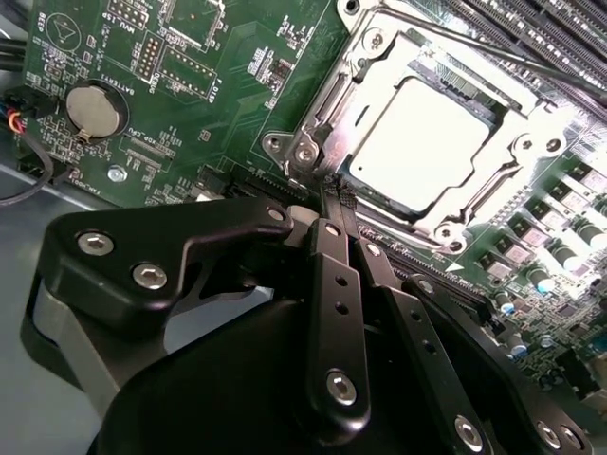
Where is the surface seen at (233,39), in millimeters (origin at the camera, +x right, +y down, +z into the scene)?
(-24, -66, 132)

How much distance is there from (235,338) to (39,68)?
13.7 centimetres

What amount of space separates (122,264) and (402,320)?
0.205ft

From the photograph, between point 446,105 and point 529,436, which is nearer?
point 529,436

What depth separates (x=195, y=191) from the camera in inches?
6.36

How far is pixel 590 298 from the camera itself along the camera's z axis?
7.22 inches

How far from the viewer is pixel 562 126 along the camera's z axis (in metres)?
0.14

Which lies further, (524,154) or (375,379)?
(524,154)

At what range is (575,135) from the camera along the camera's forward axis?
14.3cm

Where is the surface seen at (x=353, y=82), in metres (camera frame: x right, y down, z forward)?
(0.018, -0.050, 0.131)

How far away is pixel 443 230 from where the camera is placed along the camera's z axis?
6.38 inches

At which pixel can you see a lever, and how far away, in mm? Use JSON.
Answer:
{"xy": [493, 52], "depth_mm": 128}

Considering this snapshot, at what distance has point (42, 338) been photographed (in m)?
0.08

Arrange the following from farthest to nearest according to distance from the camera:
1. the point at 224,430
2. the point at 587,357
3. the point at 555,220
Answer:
the point at 587,357
the point at 555,220
the point at 224,430

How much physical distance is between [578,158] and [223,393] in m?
0.16

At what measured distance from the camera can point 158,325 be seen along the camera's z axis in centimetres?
7.0

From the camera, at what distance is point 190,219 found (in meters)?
0.09

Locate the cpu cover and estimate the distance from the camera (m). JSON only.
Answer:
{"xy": [516, 157], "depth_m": 0.143}

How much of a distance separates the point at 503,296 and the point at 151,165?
0.573ft
